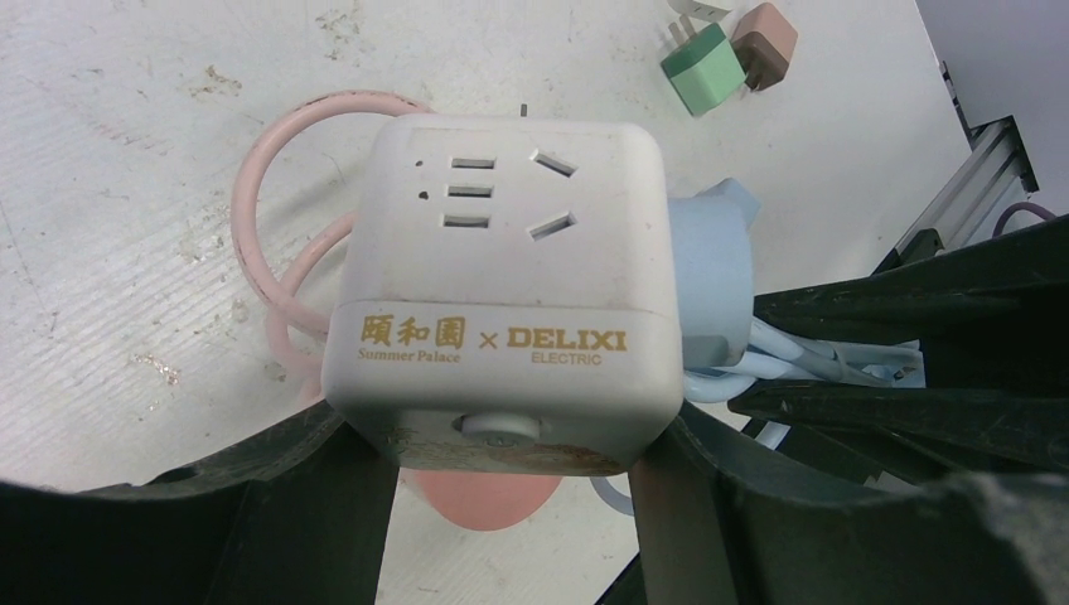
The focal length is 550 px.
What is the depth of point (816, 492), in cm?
6.2
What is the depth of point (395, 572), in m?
0.279
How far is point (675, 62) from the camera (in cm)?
36.4
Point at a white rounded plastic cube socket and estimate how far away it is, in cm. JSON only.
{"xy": [502, 364], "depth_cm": 7.8}
